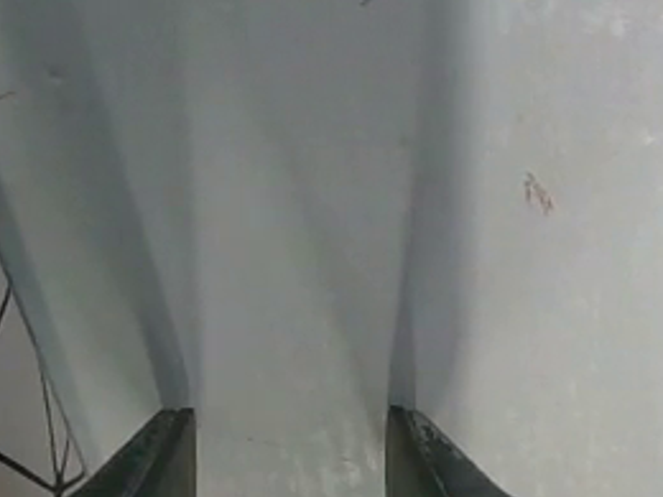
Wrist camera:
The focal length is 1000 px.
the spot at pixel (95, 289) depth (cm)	14.3
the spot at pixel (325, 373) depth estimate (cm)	14.7
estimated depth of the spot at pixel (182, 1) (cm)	12.2
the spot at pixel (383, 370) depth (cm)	14.7
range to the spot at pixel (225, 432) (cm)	15.4
